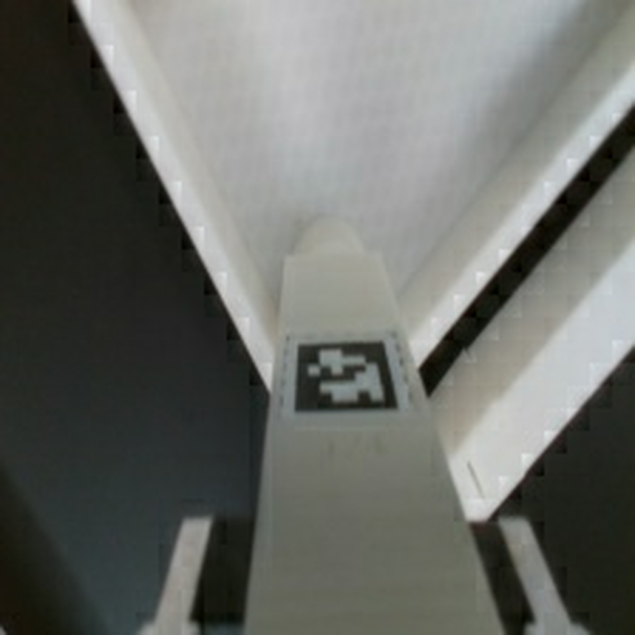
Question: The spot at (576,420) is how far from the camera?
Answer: About 20 centimeters.

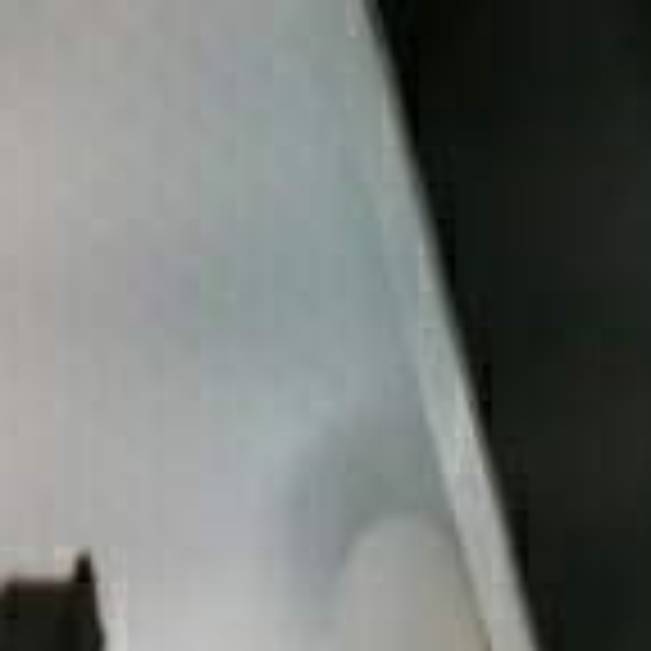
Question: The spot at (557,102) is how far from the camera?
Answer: About 13 centimeters.

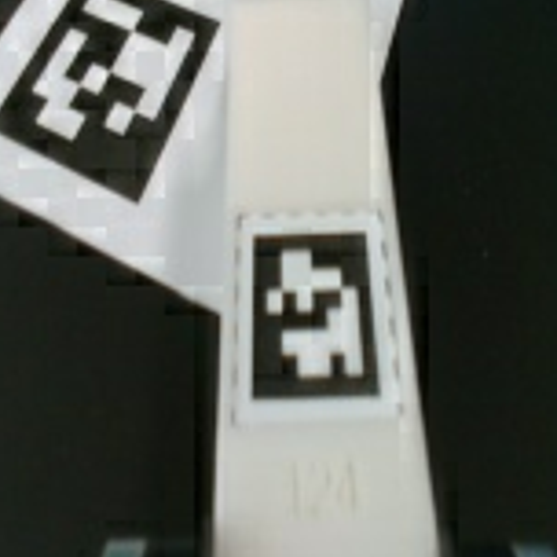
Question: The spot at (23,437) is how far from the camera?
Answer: About 12 centimeters.

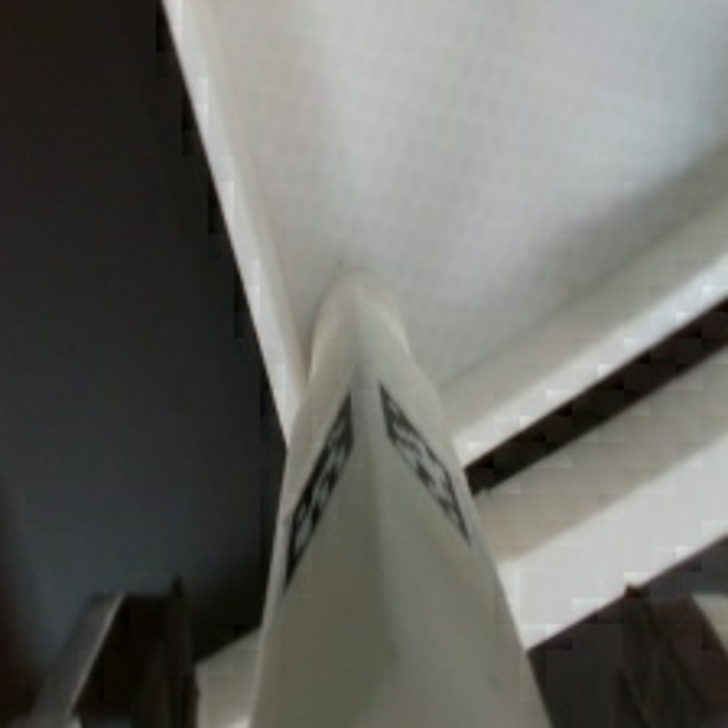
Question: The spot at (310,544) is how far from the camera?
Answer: About 9 centimeters.

